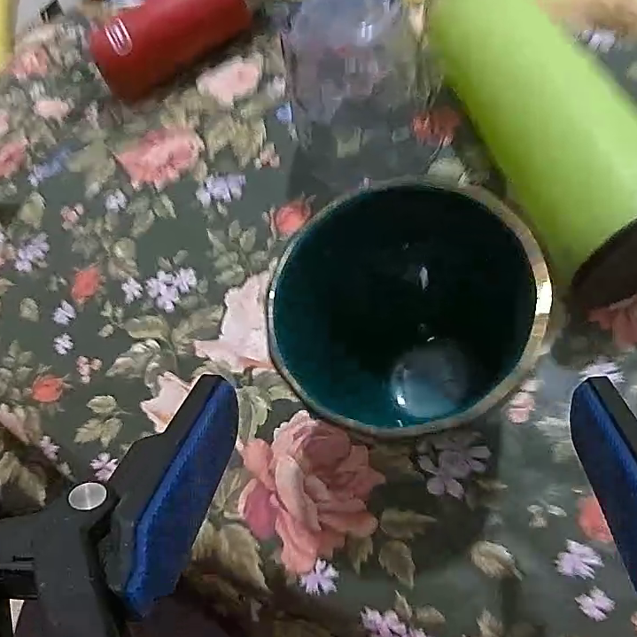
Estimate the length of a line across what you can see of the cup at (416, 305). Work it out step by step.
True size ~ 7.3 cm
Endpoints: (269, 347), (546, 268)
Size in the image = sqrt((546 - 269)**2 + (347 - 268)**2) = 288 px
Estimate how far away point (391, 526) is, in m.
0.185
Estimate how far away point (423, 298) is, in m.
0.187
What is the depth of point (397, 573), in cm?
17.6
